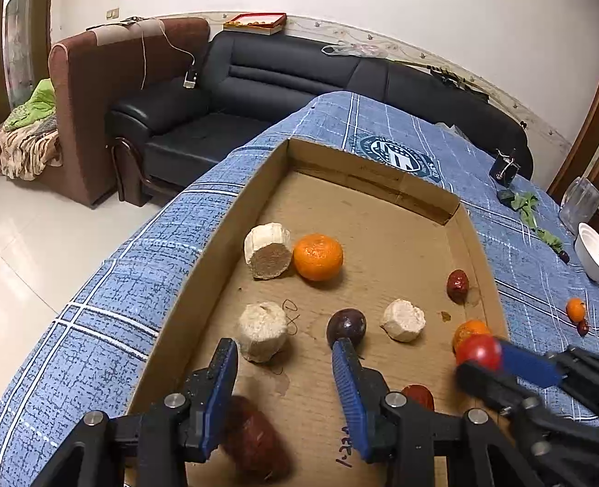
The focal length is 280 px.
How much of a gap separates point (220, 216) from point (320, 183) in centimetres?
11.8

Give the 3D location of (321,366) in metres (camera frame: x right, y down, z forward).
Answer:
(0.013, 0.069, 0.150)

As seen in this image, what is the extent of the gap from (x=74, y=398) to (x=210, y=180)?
0.704ft

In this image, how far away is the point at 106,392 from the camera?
10.4 centimetres

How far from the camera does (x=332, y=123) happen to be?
440mm

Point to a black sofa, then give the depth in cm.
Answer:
(287, 87), 125.0 cm

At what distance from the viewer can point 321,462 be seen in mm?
110

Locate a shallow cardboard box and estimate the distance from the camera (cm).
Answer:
(205, 261), 14.8 cm

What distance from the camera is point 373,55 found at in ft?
3.635

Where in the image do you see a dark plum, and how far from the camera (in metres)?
[346, 326], 0.149 metres

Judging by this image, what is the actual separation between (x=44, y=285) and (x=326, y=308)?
133.8 centimetres

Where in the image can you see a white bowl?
(595,257)

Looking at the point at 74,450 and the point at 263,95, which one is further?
the point at 263,95

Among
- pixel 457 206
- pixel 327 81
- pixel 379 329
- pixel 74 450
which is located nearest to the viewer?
pixel 74 450

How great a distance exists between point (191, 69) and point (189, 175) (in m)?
0.730

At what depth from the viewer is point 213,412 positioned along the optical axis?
72 millimetres

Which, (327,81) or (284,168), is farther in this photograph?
(327,81)

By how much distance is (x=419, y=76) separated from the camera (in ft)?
3.683

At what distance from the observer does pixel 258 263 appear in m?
0.177

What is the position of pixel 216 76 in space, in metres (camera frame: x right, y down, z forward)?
(-0.422, -0.902, 1.271)

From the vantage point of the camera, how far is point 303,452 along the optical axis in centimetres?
11.3

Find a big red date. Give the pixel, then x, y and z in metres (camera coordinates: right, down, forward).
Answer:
[257,445], at (-0.017, 0.083, 0.095)
